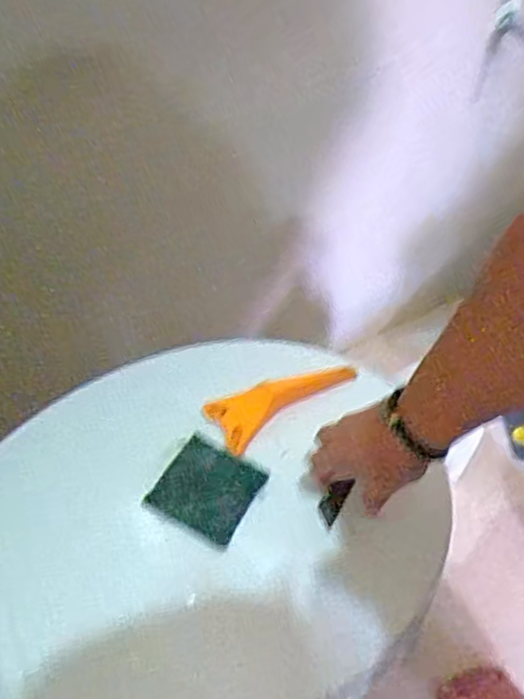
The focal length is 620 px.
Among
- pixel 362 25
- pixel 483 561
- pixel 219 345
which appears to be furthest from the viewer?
pixel 483 561

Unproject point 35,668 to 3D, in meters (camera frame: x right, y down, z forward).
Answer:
(-0.161, 0.226, 0.453)

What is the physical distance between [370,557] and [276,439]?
0.418ft

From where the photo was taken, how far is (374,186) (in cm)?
106.7

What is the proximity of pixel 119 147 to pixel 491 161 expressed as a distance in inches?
30.34

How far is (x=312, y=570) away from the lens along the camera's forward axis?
20.07 inches

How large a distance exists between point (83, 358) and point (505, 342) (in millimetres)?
728

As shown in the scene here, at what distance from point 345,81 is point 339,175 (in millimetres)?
162

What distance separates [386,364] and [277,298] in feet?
1.129

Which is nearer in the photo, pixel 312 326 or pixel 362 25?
pixel 362 25

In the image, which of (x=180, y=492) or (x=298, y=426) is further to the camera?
(x=298, y=426)

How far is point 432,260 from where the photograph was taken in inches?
47.85

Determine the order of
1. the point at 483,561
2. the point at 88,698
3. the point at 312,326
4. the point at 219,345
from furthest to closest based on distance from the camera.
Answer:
the point at 312,326
the point at 483,561
the point at 219,345
the point at 88,698

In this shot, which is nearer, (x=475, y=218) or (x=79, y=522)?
(x=79, y=522)

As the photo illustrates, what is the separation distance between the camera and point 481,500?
1.034 meters

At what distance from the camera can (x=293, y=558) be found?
0.512 meters

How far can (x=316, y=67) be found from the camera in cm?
80.5

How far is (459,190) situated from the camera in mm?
1157

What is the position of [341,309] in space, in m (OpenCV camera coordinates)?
(0.151, -0.076, 1.182)

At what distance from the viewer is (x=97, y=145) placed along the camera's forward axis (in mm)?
630

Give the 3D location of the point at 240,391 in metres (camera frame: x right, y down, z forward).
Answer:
(-0.020, 0.039, 0.591)

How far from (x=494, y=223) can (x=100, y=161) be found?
2.799 feet

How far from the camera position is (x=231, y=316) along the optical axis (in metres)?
1.034
